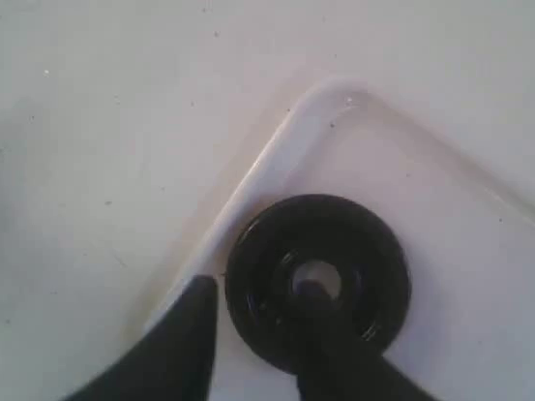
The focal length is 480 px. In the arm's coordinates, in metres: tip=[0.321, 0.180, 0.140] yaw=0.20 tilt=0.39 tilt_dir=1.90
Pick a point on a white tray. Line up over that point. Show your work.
White tray: at (482, 341)
Spot straight below the gripper: (264, 283)
Gap right in the picture ≈ 0.108 m
Gap up in the picture ≈ -0.027 m
Picture right, in the arm's axes = (cos(yaw), sin(yaw)) = (cos(0.20), sin(0.20)) = (0.980, 0.199)
Picture up, in the arm's axes = (-sin(yaw), cos(yaw)) = (-0.199, 0.980)
Move = gap right × picture right + gap up × picture up = 0.108 × (0.980, 0.199) + (-0.027) × (-0.199, 0.980) = (0.111, -0.005) m
Goal = tip + move = (0.321, 0.180) + (0.111, -0.005) = (0.432, 0.175) m
Distance to move = √(0.111² + (-0.005)²) = 0.111 m
Already lined up (within 0.02 m)? 0.111 ≥ 0.02, so no
